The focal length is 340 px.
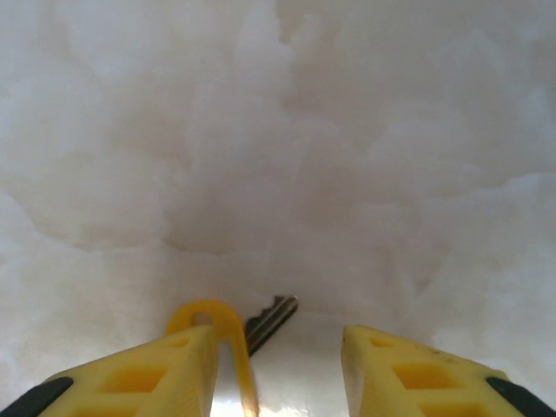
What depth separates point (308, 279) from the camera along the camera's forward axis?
0.099 meters

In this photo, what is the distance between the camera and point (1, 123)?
8.8 centimetres

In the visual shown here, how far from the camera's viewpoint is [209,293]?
0.096m

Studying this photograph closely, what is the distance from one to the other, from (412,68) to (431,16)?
0.015m

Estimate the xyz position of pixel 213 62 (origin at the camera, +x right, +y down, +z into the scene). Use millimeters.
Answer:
(-17, -40, 91)

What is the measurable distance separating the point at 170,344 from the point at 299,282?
38 mm

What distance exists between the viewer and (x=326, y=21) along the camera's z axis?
0.303 feet

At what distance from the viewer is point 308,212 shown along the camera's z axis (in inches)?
3.81

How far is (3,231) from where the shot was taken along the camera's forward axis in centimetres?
9.0

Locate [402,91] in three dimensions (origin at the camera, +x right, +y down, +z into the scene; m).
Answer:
(0.035, -0.034, 0.096)

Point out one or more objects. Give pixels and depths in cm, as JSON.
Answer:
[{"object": "key", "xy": [271, 317], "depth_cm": 9.9}]

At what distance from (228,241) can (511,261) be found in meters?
0.086

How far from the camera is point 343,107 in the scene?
95 millimetres

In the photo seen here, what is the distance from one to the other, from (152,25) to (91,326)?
3.27 inches

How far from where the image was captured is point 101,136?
90 mm
